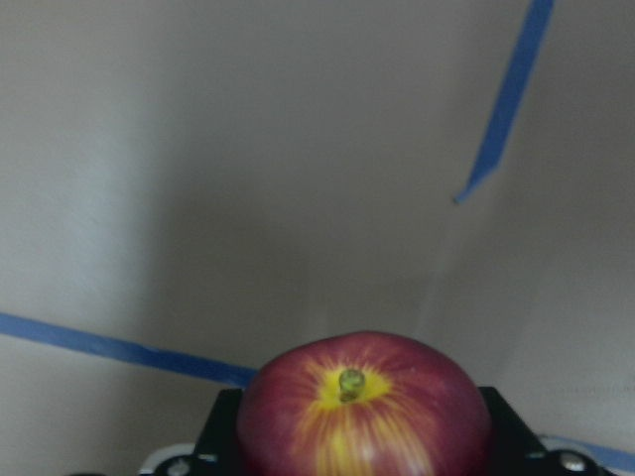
How far from the spot at (57, 264) is the spot at (304, 180) (m)?
Answer:
approx 0.113 metres
Compared with the spot at (504, 453), is the spot at (304, 180) farther from the camera? Return a boolean.
Answer:
true
What's the distance to the spot at (72, 443) from the camera position (m)?
Answer:
Roughly 0.214 metres from the viewpoint.
